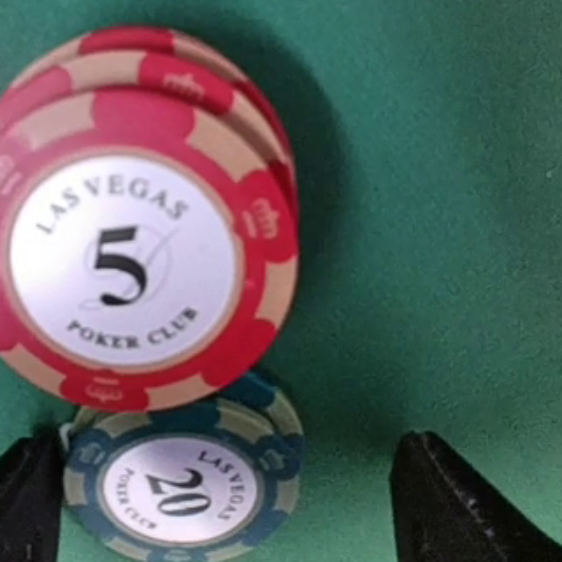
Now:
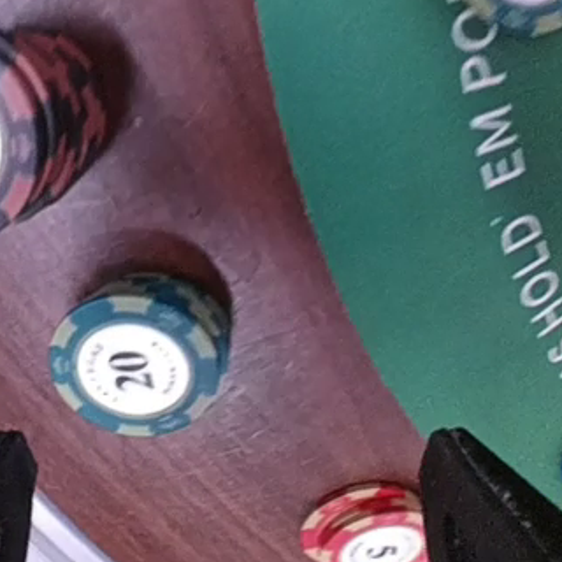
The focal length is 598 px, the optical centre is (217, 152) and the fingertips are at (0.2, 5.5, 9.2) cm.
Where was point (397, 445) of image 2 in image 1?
out of view
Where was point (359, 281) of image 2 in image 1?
out of view
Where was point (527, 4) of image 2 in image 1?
[196, 541]
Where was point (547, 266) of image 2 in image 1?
out of view
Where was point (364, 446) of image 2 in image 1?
out of view
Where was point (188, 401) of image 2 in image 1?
out of view
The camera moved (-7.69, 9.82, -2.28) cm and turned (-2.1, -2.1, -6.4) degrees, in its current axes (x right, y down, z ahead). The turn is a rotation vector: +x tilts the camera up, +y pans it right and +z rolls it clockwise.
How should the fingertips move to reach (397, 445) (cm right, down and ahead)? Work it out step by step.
Same point in image 1: out of view, so can't triangulate
Depth ≈ 15.4 cm
Right of the camera ≈ 5.2 cm
Down from the camera ≈ 8.5 cm
From the fingertips = (right, down, depth) − fingertips = (5.2, 8.5, 15.4) − (0.2, 5.5, 9.2) = (5.0, 3.0, 6.2) cm
Between the fingers? no
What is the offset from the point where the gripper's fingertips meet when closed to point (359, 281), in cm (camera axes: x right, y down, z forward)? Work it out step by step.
Same point in image 1: out of view, so can't triangulate
Depth ≈ 13.9 cm
Right of the camera = (x − centre x) × depth / focal length = (359 − 217) × 13.9 / 598 = 3.3 cm
Down from the camera = (y − centre y) × depth / focal length = (281 − 152) × 13.9 / 598 = 3.0 cm
From the fingertips = (right, down, depth) − fingertips = (3.3, 3.0, 13.9) − (0.2, 5.5, 9.2) = (3.1, -2.5, 4.7) cm
Between the fingers? no
